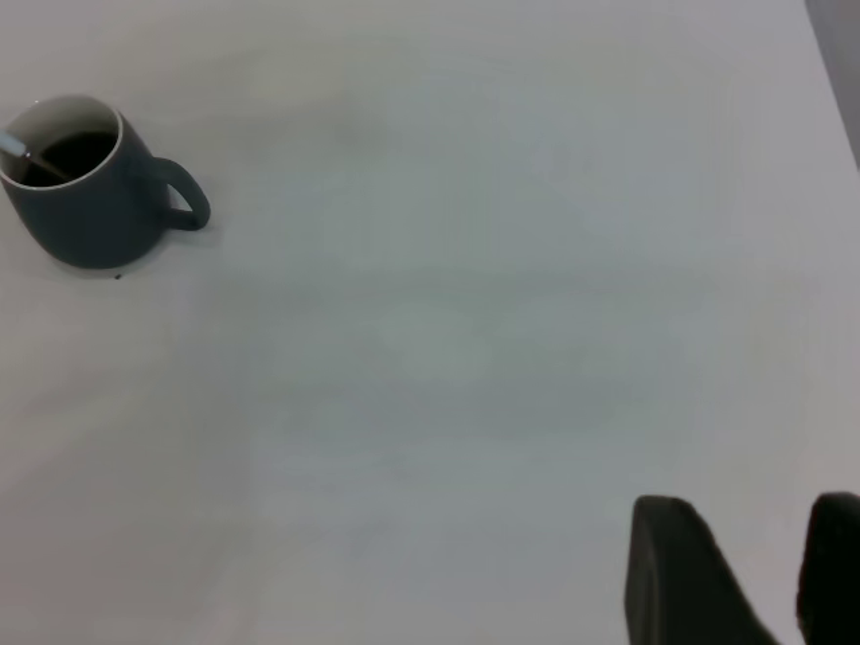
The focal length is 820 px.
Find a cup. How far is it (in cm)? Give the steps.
Pixel: (88, 208)
Endpoints: (26, 227), (145, 148)
Size in pixels = √((145 - 26)² + (227 - 148)²) = 143 px
True size ≈ 9.4 cm
Distance = focal length · true size / size in pixels = 820 · 9.4 / 143 = 53.9 cm
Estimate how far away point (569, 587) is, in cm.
45.3
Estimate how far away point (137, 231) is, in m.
0.55
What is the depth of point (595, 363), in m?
0.52
